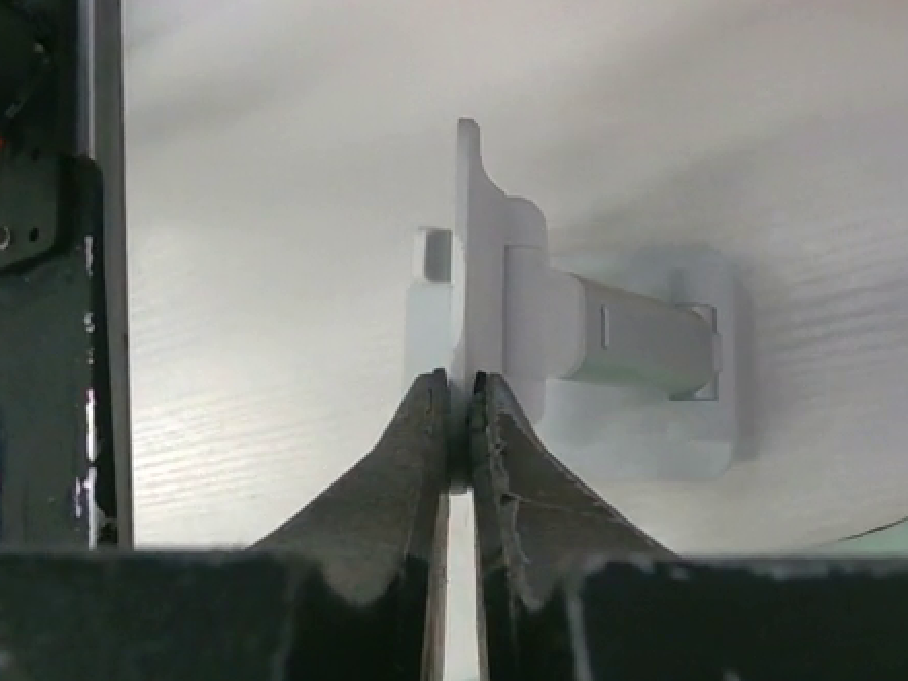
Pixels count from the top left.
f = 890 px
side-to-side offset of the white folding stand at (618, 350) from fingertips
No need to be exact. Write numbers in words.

Right four centimetres

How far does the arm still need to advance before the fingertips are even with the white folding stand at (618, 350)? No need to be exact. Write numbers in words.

Four centimetres

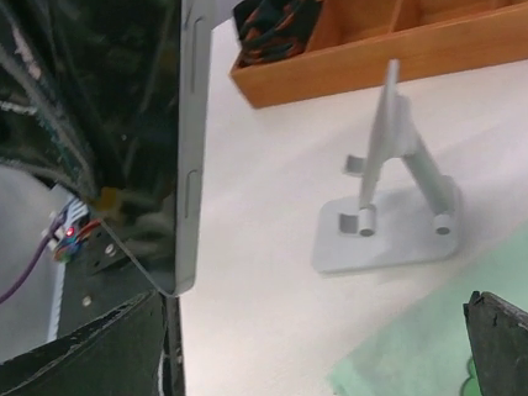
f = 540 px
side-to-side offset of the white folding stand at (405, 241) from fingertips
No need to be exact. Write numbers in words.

Right six centimetres

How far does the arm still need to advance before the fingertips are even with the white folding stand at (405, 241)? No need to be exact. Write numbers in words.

Sixteen centimetres

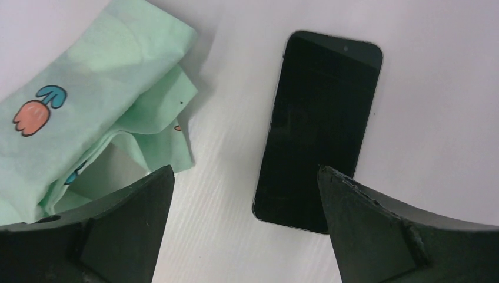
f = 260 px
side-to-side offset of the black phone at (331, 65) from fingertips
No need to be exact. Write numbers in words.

Right six centimetres

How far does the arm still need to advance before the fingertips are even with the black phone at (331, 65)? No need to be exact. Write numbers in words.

Eight centimetres

